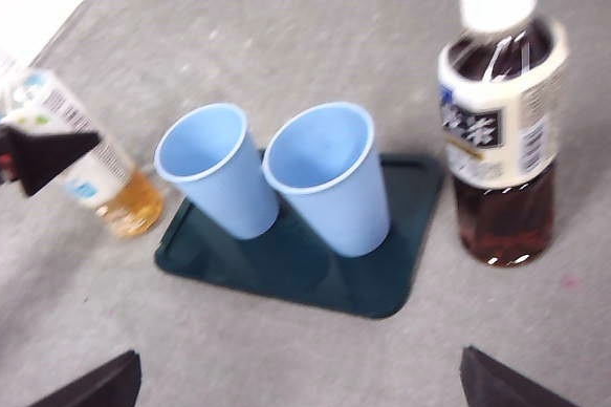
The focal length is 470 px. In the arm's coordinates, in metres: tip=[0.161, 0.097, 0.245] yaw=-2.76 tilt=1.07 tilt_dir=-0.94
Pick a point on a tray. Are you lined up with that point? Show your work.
Tray: pixel (376, 282)
Where the gripper would land if it went straight down: below the image
Offset right in the image ≈ -0.028 m
Offset up in the image ≈ 0.160 m
Image right, in the arm's axes = (cos(yaw), sin(yaw)) = (cos(-2.76), sin(-2.76)) = (-0.928, -0.372)
Image up, in the arm's axes = (-sin(yaw), cos(yaw)) = (0.372, -0.928)
Move = offset right × image right + offset up × image up = -0.028 × (-0.928, -0.372) + 0.160 × (0.372, -0.928) = (0.086, -0.138) m
Target = tip + move = (0.161, 0.097) + (0.086, -0.138) = (0.247, -0.041) m
Distance to move = √(0.086² + (-0.138)²) = 0.163 m
Lined up (within 0.02 m)? 0.163 ≥ 0.02, so no
